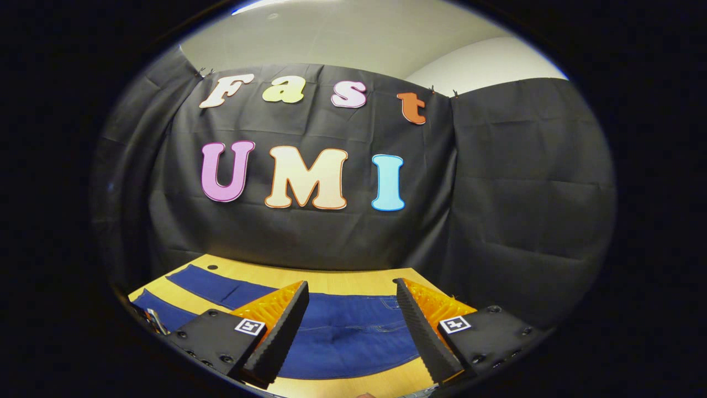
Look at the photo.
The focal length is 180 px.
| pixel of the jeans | (342, 331) |
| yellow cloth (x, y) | no yellow cloth in view |
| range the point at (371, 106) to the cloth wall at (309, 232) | 774 mm |
